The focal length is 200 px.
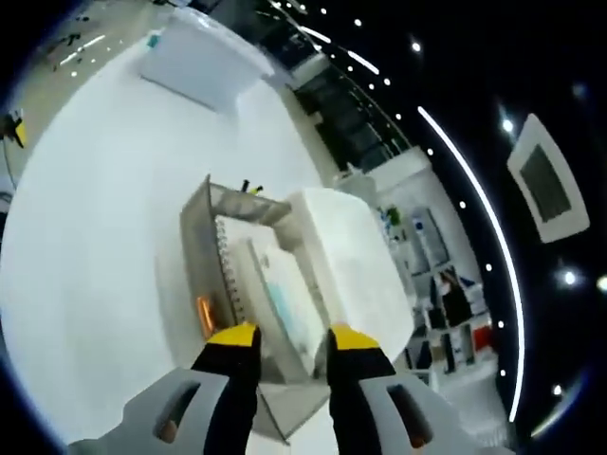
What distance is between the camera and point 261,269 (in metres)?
0.148

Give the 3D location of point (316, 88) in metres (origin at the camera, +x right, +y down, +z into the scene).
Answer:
(0.550, -4.486, 4.963)

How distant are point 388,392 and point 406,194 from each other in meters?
5.429

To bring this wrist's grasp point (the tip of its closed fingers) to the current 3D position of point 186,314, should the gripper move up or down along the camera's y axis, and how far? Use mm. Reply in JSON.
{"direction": "down", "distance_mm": 65}

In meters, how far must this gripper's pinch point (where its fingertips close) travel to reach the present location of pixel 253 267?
0.059

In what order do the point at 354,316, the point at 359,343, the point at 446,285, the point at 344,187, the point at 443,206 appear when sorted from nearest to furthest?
the point at 359,343
the point at 354,316
the point at 344,187
the point at 446,285
the point at 443,206

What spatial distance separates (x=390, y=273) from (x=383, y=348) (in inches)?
4.89

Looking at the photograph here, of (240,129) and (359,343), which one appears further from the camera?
(240,129)

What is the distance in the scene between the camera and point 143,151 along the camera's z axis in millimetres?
290

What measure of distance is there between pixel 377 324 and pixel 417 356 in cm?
524.5

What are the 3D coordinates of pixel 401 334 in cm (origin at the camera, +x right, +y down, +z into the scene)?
(14.0, 13.5, 22.3)

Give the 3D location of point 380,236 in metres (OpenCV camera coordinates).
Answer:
(0.136, 0.003, 0.312)

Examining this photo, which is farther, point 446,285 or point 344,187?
point 446,285

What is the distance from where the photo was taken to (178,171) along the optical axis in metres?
0.355

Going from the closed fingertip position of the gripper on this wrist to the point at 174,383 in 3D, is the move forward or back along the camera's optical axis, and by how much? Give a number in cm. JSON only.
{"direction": "back", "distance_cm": 8.2}

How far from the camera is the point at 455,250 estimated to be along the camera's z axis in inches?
147.54

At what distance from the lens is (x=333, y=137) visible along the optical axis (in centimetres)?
505.8

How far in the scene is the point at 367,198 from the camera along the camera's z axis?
6.920ft

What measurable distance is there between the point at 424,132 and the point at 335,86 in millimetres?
2880

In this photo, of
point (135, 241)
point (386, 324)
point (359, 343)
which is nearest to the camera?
point (359, 343)

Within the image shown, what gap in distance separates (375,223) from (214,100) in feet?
2.046

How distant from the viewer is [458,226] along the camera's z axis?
3775mm

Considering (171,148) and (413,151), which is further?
(413,151)

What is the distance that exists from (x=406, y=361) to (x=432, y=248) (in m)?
2.869

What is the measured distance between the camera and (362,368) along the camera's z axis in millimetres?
65

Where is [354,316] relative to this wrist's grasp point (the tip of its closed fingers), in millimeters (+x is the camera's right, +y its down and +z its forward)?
(43, 24, 51)

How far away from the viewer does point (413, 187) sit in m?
4.482
